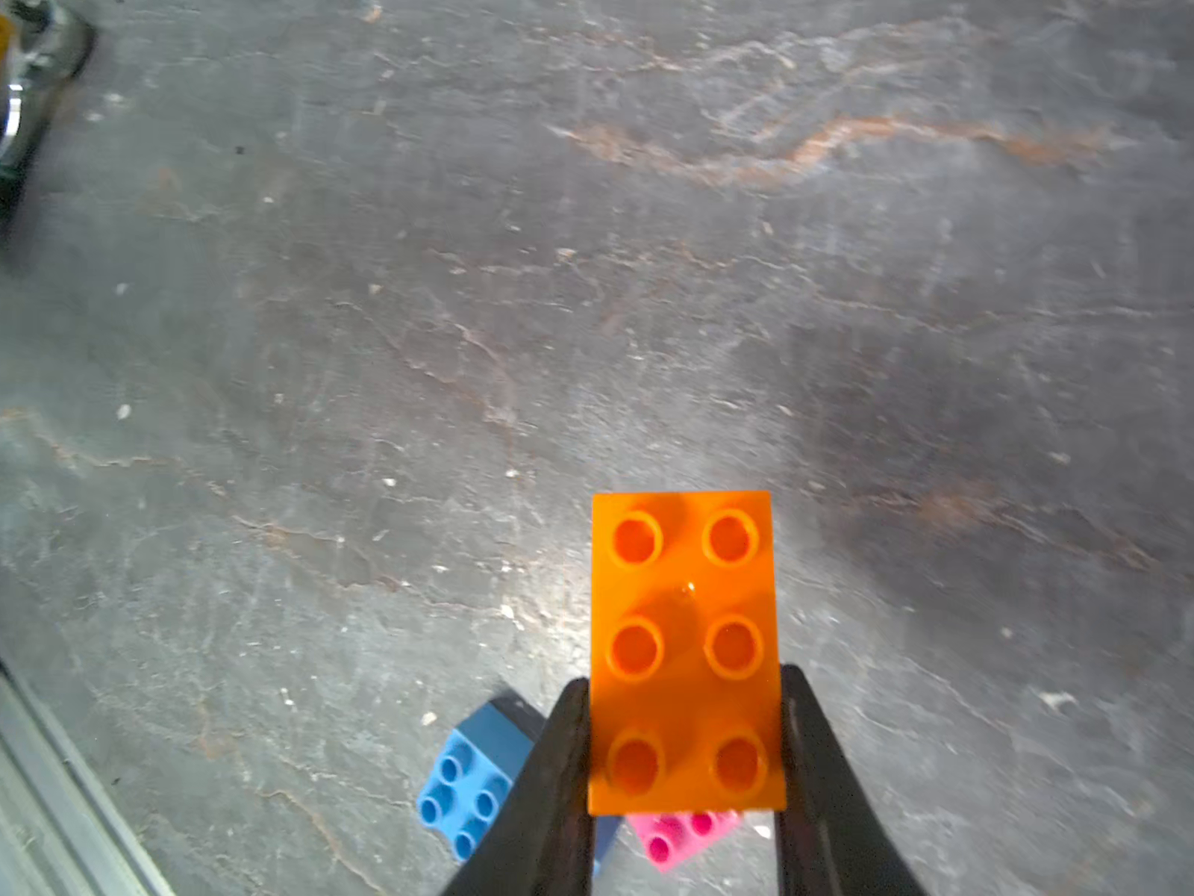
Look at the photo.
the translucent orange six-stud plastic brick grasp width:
0.031m
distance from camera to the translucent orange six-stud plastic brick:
0.086m
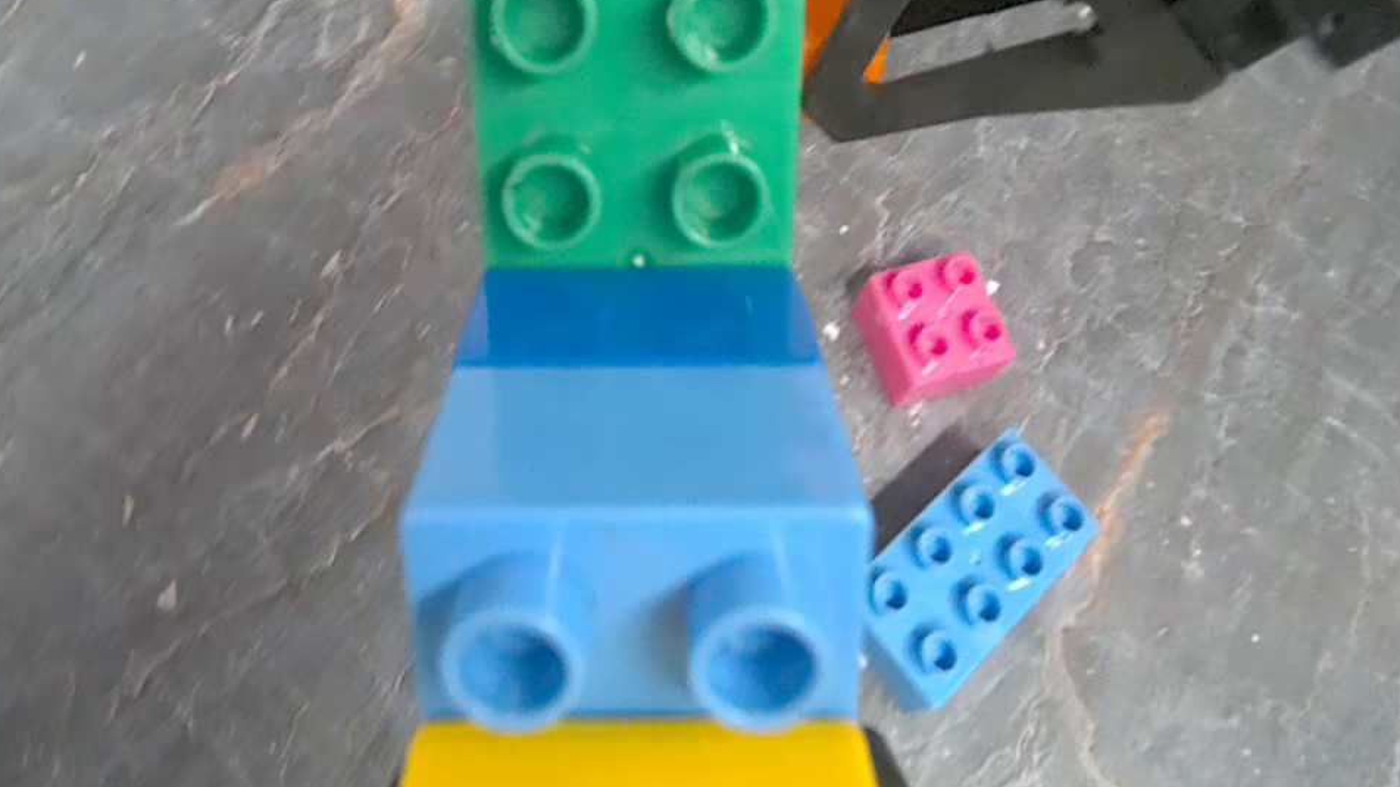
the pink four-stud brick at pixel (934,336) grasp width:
0.035m
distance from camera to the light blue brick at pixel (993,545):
0.244m
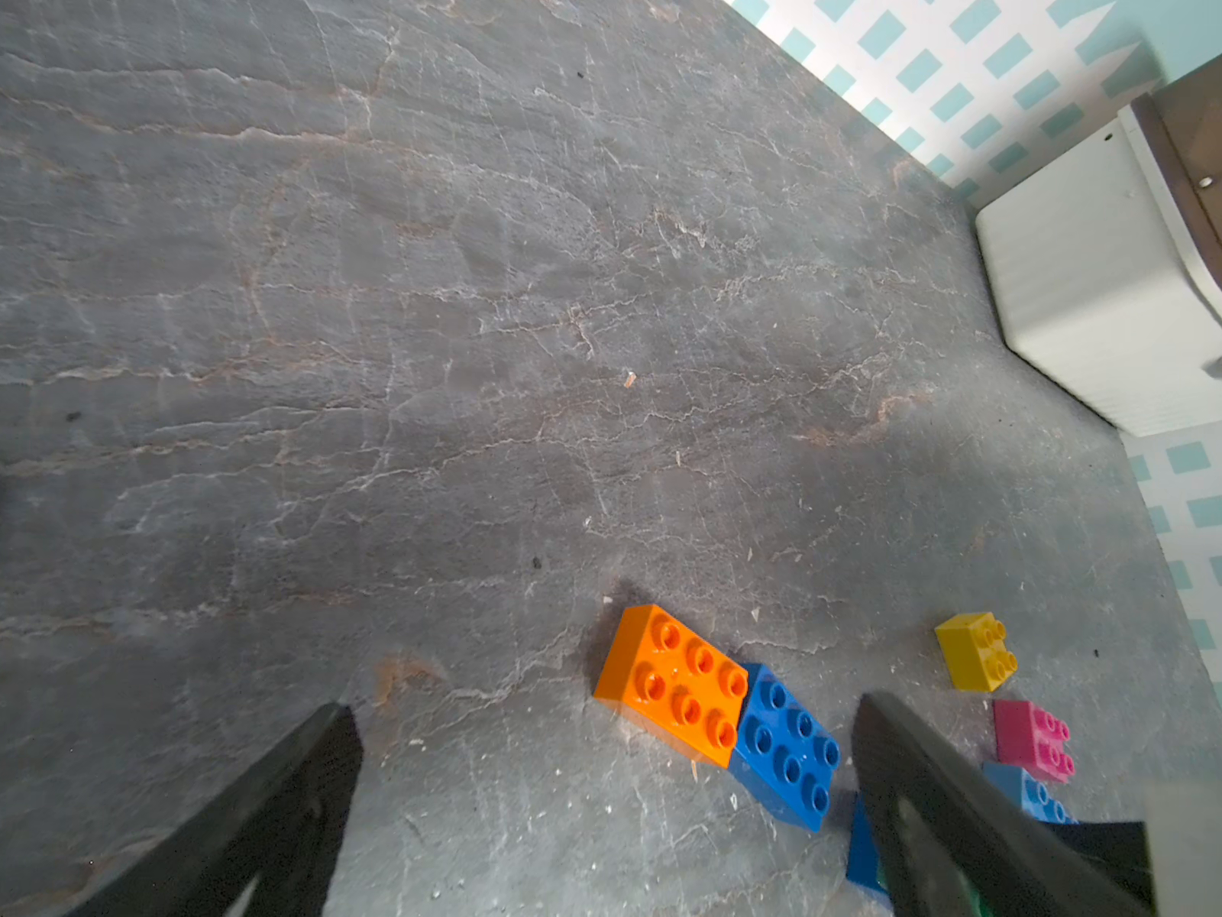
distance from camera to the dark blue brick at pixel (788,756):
0.184m
